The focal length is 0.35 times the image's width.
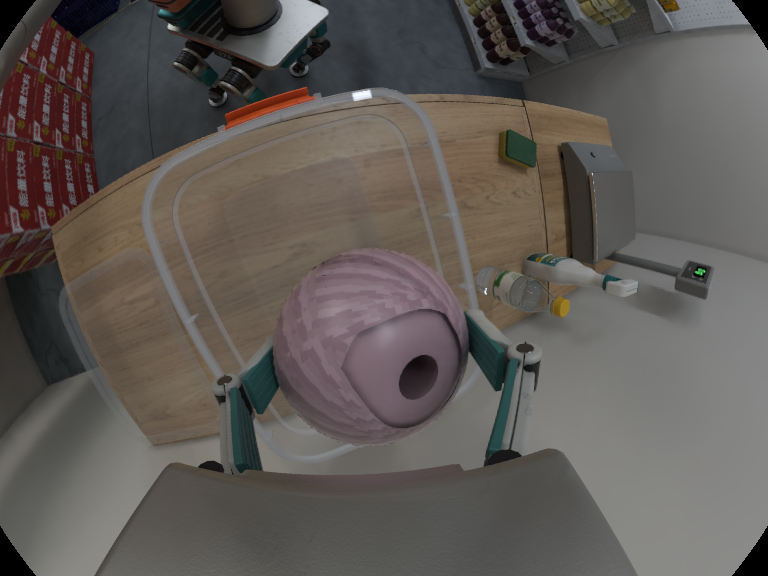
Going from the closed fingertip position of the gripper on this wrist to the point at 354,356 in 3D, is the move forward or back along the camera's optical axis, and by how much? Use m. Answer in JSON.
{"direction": "back", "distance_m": 0.055}

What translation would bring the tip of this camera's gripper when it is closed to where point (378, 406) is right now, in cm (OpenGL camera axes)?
(0.4, -1.7, 5.4)

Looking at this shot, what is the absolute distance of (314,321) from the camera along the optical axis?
0.117 m

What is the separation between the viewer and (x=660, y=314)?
442 millimetres

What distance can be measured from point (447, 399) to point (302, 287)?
4.07 inches

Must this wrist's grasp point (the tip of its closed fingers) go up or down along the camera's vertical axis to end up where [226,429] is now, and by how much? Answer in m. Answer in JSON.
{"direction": "down", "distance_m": 0.018}

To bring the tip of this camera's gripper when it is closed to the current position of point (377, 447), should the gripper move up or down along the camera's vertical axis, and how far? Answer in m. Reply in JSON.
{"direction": "down", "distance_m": 0.224}

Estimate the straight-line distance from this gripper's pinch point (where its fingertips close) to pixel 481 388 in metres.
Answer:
0.384

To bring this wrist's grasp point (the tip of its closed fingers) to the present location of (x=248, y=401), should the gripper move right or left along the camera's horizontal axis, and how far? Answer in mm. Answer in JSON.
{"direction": "left", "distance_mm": 65}

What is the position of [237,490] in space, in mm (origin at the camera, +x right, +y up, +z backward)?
(-31, -42, -40)

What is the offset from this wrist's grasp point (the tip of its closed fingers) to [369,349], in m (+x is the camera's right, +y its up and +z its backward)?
(0.000, 0.010, 0.055)

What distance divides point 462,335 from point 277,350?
0.096 m

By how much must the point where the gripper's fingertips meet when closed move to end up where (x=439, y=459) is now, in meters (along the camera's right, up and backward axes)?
(0.089, -0.219, -0.176)

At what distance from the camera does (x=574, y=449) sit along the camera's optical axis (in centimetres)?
27.6

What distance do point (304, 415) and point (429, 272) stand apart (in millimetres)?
100

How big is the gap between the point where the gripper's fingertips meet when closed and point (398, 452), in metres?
0.305

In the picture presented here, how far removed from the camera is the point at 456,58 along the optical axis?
3.943ft

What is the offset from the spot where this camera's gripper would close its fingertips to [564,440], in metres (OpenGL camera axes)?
(0.275, -0.190, -0.129)

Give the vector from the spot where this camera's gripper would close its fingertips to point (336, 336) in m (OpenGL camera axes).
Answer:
(-0.014, 0.016, 0.056)

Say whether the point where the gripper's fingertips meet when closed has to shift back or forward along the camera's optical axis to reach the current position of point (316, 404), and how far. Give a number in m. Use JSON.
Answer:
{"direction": "back", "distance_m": 0.053}
